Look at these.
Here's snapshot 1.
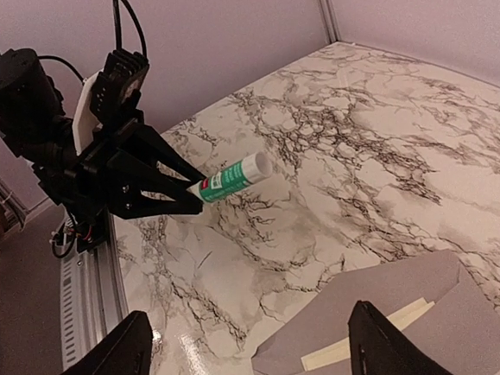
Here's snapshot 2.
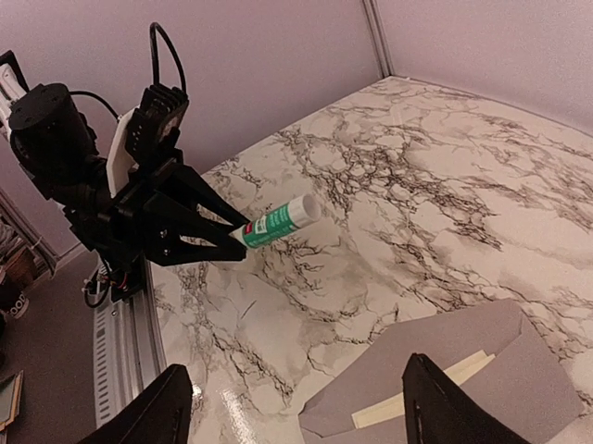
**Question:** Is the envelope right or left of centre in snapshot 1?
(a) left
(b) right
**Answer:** (b)

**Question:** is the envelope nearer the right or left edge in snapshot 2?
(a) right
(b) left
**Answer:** (a)

